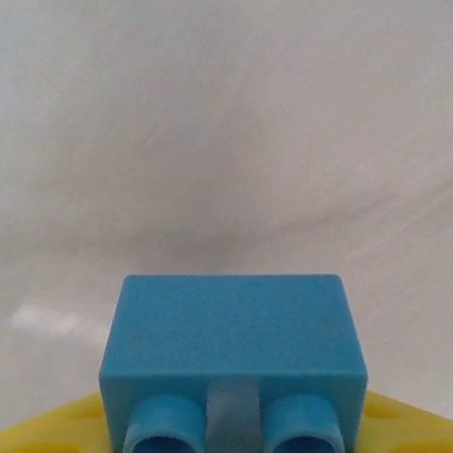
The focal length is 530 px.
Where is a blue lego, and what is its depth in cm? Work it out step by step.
Position in the image: (233, 377)
Endpoints: (104, 406), (361, 406)
Size in the image = 361 - 104 = 257 px
Physical size ~ 3.1 cm
Distance from the camera = focal length * physical size / size in the image = 530 * 3.1 / 257 = 6.4 cm
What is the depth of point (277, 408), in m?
0.06
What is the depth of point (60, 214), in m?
0.12
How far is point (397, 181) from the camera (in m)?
0.13
